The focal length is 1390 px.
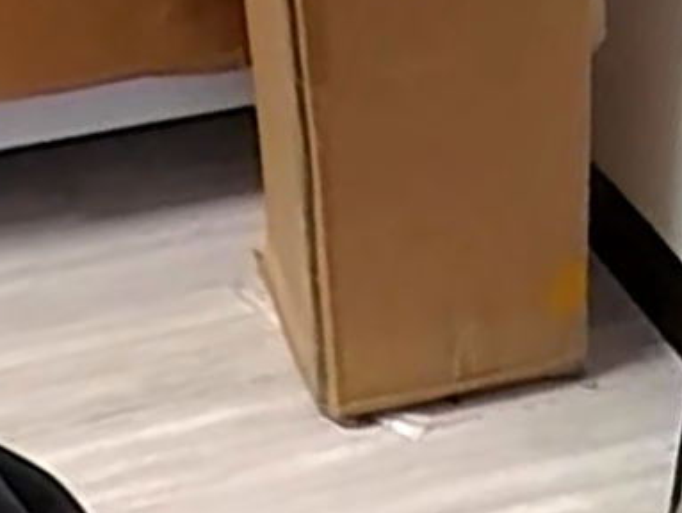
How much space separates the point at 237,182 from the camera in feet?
3.849

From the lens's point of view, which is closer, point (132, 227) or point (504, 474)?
point (504, 474)

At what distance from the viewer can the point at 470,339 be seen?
0.991 m

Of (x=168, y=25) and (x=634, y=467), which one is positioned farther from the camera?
(x=168, y=25)

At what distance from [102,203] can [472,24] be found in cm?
44.7

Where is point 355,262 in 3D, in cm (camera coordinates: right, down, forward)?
(1.0, 0.4, 95.3)

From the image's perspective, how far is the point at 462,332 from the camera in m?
0.988

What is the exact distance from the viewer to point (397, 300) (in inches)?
38.16

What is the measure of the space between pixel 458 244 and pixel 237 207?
26.9 centimetres

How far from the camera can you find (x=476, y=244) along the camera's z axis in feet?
3.181

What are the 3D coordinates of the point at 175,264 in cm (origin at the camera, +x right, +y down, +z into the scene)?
(-13.3, 0.6, 114.0)

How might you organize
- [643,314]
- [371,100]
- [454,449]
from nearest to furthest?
[371,100] < [454,449] < [643,314]

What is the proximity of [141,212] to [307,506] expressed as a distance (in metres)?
0.345

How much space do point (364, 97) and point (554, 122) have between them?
140mm

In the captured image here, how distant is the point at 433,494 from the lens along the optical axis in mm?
953

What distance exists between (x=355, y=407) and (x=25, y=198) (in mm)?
386

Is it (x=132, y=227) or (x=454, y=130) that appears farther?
(x=132, y=227)

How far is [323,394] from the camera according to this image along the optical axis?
0.993 m

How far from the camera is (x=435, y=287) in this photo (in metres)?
0.973

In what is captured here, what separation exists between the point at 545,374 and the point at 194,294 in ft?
0.941

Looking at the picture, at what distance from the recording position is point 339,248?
0.942 meters

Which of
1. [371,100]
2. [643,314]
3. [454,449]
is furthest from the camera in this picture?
[643,314]

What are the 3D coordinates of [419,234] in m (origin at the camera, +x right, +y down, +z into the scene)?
(0.054, -0.015, 0.953)
